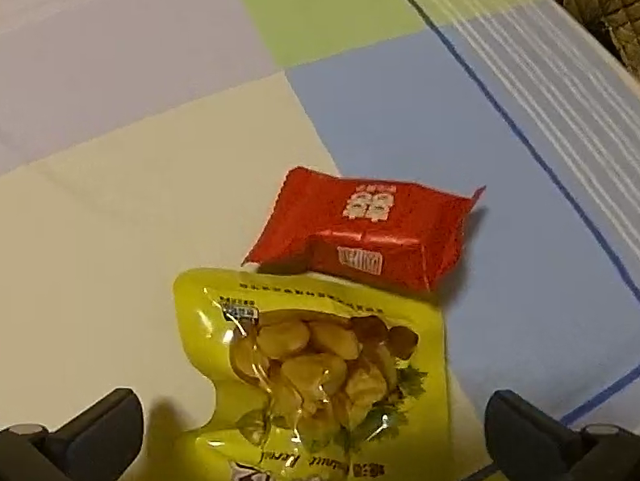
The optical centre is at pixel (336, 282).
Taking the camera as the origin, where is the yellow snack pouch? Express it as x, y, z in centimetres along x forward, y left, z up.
15.5, -0.1, -3.6
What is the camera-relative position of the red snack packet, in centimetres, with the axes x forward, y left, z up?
17.3, -1.5, 0.6
